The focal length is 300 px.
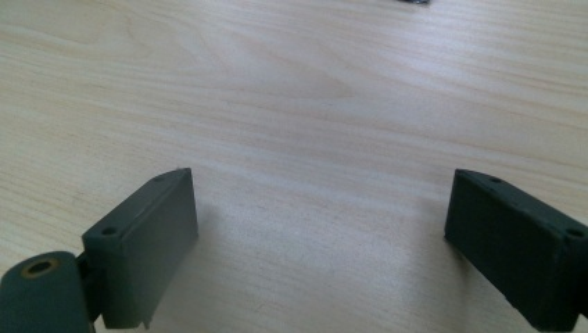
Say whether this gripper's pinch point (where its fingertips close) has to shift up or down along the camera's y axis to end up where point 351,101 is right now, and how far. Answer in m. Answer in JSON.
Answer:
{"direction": "up", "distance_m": 0.034}

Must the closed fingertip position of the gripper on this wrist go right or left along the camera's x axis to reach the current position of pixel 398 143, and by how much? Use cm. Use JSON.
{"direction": "right", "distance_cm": 3.3}

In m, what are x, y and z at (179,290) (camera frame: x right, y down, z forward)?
(-0.036, 0.039, 0.095)

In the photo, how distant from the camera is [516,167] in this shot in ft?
0.381

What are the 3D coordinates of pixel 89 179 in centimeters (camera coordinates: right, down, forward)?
(-7.7, 0.5, 11.3)

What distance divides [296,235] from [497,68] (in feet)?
0.403

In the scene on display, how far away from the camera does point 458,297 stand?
0.310 feet

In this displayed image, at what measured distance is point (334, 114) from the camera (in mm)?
127

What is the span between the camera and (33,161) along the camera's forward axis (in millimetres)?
117

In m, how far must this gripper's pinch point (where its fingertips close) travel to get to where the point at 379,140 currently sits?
0.032

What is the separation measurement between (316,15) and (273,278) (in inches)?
5.14

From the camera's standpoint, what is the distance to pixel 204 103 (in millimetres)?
130

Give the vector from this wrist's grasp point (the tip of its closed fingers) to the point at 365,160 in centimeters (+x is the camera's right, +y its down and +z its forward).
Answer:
(1.9, -0.9, 0.5)

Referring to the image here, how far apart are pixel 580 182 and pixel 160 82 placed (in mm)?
176

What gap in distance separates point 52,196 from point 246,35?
10.8cm

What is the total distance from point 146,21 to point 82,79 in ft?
0.148

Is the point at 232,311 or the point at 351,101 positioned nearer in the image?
the point at 232,311

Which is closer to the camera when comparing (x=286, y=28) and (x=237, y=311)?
(x=237, y=311)

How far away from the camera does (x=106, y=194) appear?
4.34 inches

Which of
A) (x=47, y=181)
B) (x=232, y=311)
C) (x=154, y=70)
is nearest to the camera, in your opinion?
(x=232, y=311)

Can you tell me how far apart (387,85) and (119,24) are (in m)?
0.138

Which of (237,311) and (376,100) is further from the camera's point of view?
(376,100)

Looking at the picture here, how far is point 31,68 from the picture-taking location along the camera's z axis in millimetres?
140

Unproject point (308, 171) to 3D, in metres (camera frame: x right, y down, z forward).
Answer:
(0.006, 0.002, 0.115)

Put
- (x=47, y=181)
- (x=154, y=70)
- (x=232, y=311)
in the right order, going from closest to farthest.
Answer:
1. (x=232, y=311)
2. (x=47, y=181)
3. (x=154, y=70)

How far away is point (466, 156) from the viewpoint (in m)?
0.118

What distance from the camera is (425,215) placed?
0.350 feet
